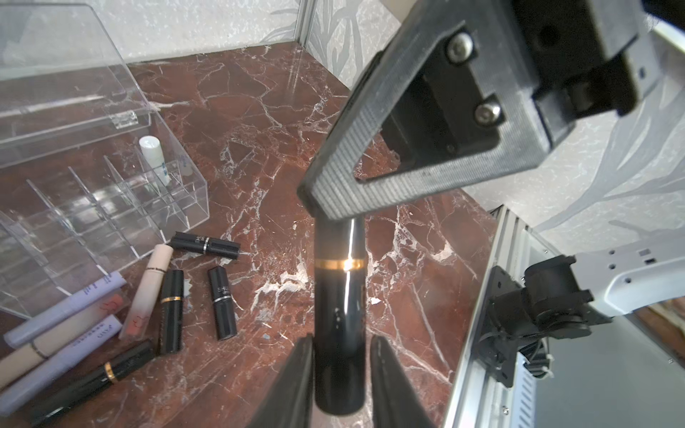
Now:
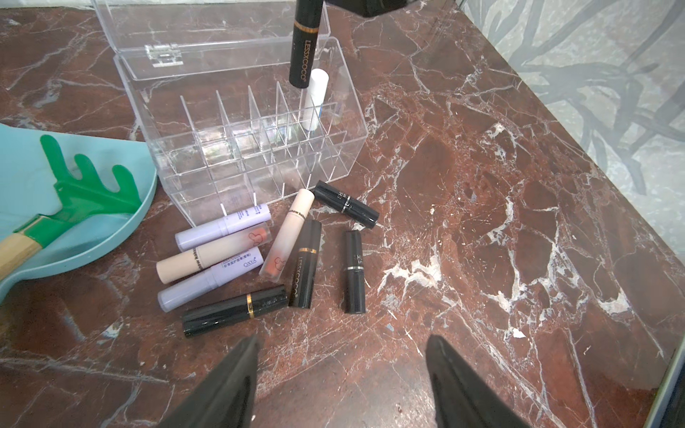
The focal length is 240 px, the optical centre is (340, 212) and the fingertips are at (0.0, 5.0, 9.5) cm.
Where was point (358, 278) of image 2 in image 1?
[226, 307]
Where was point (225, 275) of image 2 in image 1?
[77, 354]
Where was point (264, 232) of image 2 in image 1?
[119, 298]
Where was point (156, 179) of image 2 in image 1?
out of view
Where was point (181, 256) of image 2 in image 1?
[15, 354]
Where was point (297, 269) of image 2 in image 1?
[161, 319]
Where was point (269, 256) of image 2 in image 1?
[128, 318]
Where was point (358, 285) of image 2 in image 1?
[226, 313]
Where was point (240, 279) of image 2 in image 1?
[98, 351]
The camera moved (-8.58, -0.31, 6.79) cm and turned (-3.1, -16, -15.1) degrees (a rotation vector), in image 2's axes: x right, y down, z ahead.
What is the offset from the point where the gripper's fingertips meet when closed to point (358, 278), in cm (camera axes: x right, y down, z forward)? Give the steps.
Match in image 1: (226, 307)
Lens distortion: small
With the camera's turn undone = (226, 307) rotated by (3.1, 16, 15.1) degrees = (284, 263)
Shift in x = 284 - 358 = -74 px
Pixels from centre = 284 - 340 = -56 px
Depth = (focal length × move right - pixels from centre × move ahead) / shift = (240 × (-8.58) - (-56) × 6.79) / (-74) = (-2059.2 - (-380.24)) / (-74) = -1678.96 / (-74) = 22.7 cm
Right of the camera ≈ 1.7 cm
Down from the camera ≈ 5.8 cm
From the fingertips = (right, down, depth) - fingertips = (1.7, 5.8, 22.7) - (0.0, 5.0, 9.5) = (1.7, 0.8, 13.2) cm
Would closing now pinch that exact spot? no
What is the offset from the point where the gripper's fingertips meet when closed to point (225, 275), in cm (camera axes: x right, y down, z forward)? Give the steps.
Match in image 1: (77, 354)
Lens distortion: small
With the camera's turn undone = (77, 354) rotated by (3.1, 16, 15.1) degrees = (177, 261)
Shift in x = 177 - 225 = -48 px
Pixels from centre = 177 - 340 = -163 px
Depth = (focal length × move right - pixels from centre × move ahead) / shift = (240 × (-8.58) - (-163) × 6.79) / (-48) = (-2059.2 - (-1106.77)) / (-48) = -952.43 / (-48) = 19.8 cm
Right of the camera ≈ -9.5 cm
Down from the camera ≈ 4.8 cm
From the fingertips = (right, down, depth) - fingertips = (-9.5, 4.8, 19.8) - (0.0, 5.0, 9.5) = (-9.5, -0.2, 10.3) cm
Would closing now pinch that exact spot? no
